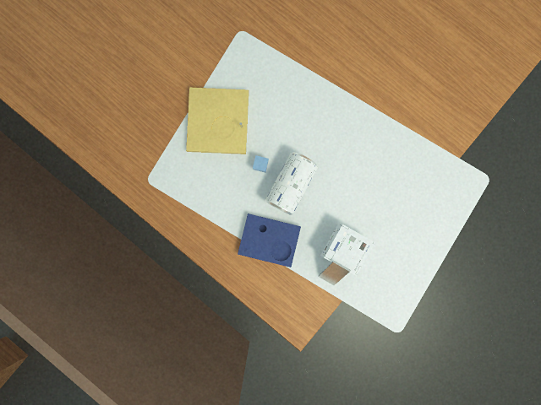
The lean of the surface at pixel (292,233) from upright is 90°.
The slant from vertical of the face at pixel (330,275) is 32°.
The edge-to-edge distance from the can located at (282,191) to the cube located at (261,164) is 1 inch.
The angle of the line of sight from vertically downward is 2°.
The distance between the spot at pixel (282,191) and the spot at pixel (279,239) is 4 inches.
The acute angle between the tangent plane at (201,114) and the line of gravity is 90°.
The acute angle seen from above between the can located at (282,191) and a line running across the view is 62°.
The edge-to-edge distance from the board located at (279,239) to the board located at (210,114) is 5 inches.
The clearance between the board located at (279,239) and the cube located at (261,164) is 4 inches.
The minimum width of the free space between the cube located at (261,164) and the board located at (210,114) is 1 inch.
